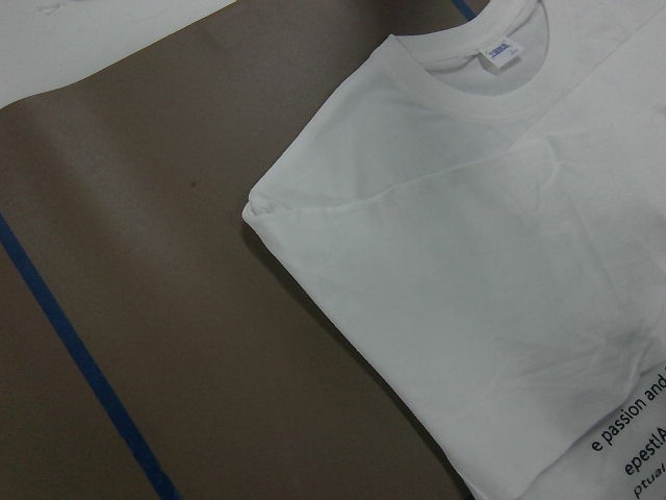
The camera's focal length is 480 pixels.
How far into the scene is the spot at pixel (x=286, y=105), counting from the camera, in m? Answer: ~0.375m.
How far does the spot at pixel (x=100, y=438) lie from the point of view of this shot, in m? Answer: ~0.299m.
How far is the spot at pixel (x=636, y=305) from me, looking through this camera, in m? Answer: ~0.355m.
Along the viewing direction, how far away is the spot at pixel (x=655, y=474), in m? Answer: ~0.321m.
